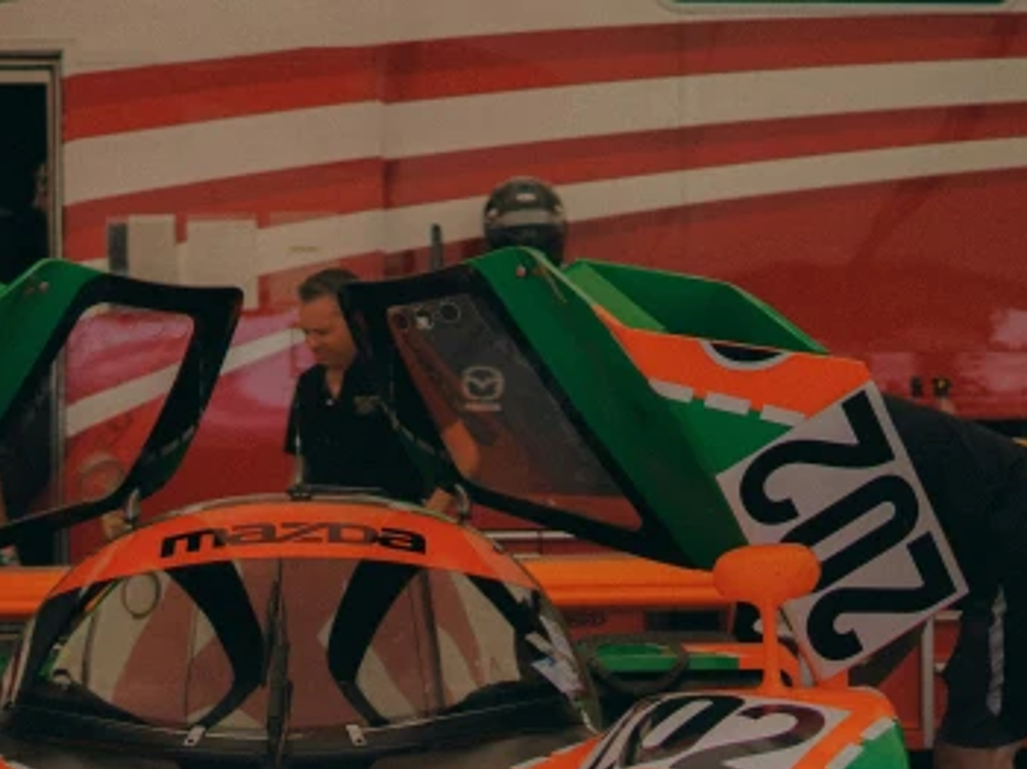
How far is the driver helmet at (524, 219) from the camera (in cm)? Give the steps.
Opposite edges: (495, 186), (563, 261)
Actual span ≈ 30.8 cm
Apparent span = √((563 − 495)² + (261 − 186)²) = 101 px
Focal length ≈ 3120 px
Distance from the camera = focal length × actual span ÷ apparent span = 3120 × 30.8 ÷ 101 = 951.4 cm
